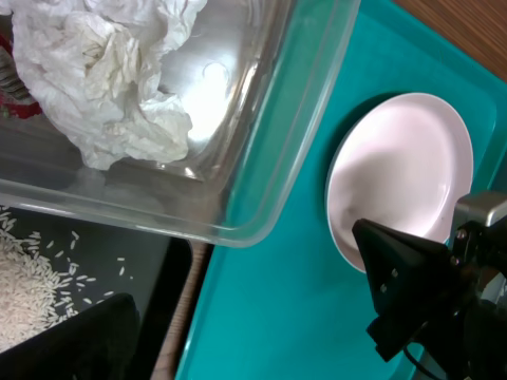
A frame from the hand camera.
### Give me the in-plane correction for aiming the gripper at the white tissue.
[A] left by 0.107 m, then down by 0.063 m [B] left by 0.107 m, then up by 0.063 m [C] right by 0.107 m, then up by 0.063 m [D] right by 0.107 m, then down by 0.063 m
B

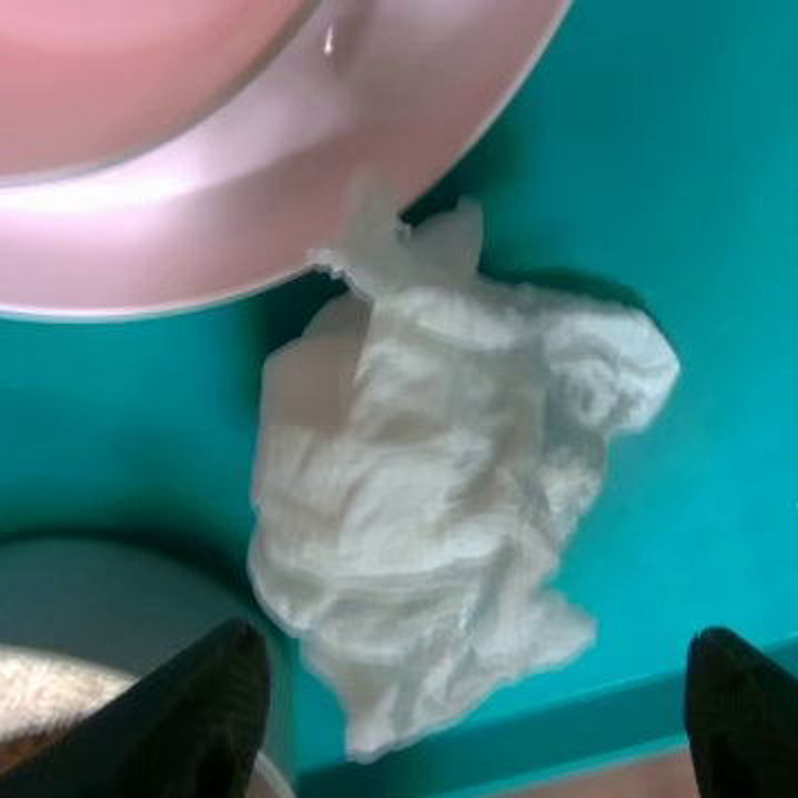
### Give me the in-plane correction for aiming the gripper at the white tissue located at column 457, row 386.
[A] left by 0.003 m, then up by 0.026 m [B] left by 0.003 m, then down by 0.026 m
A

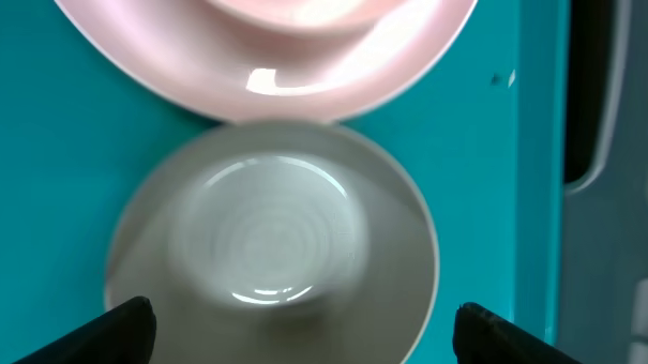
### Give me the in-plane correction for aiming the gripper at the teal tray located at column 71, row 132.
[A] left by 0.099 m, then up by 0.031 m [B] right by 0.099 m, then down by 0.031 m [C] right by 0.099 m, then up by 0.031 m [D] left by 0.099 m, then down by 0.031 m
A

